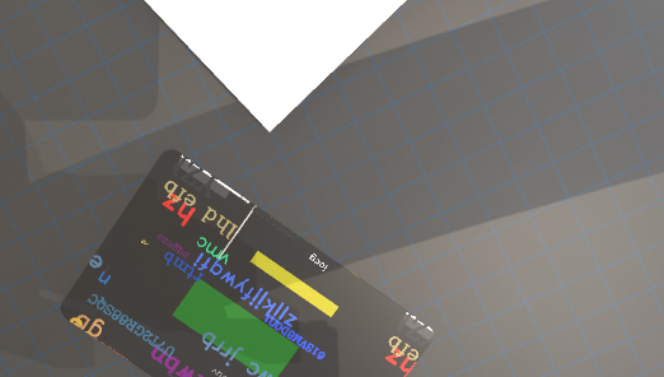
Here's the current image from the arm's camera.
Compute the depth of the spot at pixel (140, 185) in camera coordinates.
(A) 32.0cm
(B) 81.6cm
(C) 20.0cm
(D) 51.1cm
(C)
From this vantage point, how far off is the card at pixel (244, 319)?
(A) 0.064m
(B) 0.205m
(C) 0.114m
(B)
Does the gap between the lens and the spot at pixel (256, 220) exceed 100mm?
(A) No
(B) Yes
(B)
